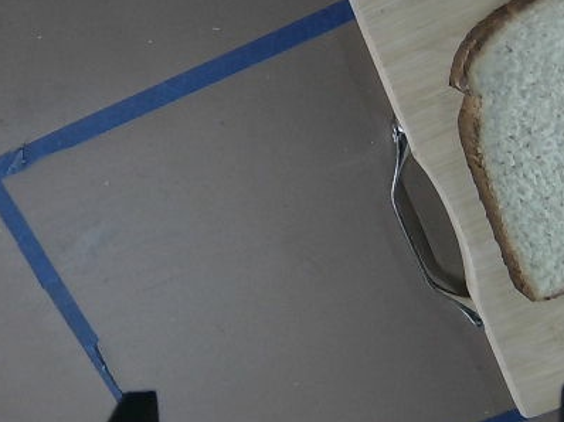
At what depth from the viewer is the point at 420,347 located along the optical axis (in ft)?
1.14

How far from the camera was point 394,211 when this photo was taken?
317mm

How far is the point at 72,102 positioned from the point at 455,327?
0.724ft

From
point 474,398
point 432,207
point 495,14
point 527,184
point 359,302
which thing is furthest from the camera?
point 474,398

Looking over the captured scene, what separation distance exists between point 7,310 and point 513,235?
25.2 centimetres

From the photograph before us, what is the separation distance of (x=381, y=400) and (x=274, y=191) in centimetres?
13.3

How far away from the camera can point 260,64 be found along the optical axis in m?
0.29

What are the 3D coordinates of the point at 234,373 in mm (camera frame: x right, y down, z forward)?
(-25, 86, 356)

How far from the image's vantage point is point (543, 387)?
33.9 centimetres

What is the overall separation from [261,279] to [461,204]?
0.11 meters

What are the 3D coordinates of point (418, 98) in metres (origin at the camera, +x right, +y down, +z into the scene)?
(0.060, -0.049, 0.283)

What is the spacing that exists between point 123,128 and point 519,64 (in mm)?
178

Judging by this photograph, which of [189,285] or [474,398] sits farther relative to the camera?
[474,398]

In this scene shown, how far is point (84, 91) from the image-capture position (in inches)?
11.79

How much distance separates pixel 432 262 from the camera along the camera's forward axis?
32.9 centimetres

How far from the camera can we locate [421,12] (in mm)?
269

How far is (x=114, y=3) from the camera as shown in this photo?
28.4cm

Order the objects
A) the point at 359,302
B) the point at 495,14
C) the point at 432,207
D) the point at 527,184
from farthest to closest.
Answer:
the point at 359,302
the point at 432,207
the point at 527,184
the point at 495,14

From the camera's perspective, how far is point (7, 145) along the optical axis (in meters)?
0.31

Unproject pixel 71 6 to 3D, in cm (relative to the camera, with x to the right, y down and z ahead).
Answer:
(-9.2, -9.0, 28.5)

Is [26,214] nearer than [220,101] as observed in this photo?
No

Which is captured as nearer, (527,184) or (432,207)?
(527,184)
